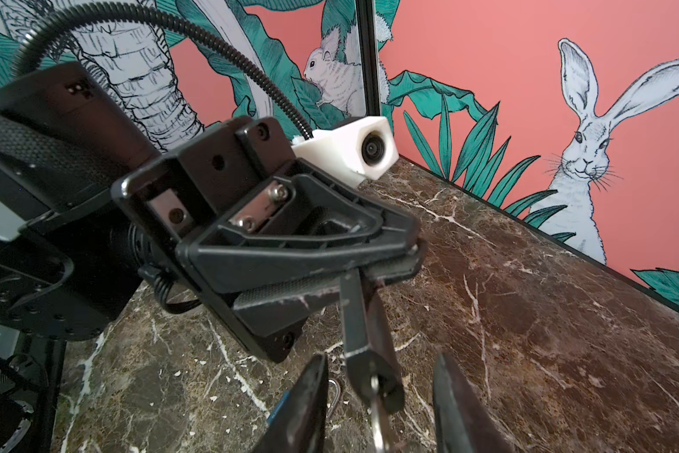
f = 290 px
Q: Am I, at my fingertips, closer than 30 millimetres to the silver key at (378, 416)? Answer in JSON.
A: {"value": true}
